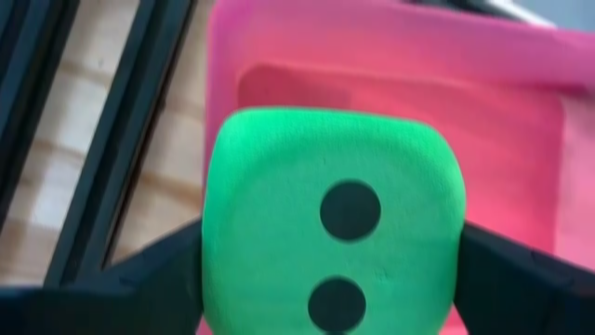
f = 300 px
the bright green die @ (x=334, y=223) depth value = 82 mm
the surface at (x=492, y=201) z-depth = 210 mm
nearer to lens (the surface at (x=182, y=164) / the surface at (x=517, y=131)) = the surface at (x=182, y=164)
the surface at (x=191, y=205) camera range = 174 mm
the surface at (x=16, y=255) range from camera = 158 mm
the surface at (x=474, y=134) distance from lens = 204 mm
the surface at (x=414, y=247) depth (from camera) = 84 mm
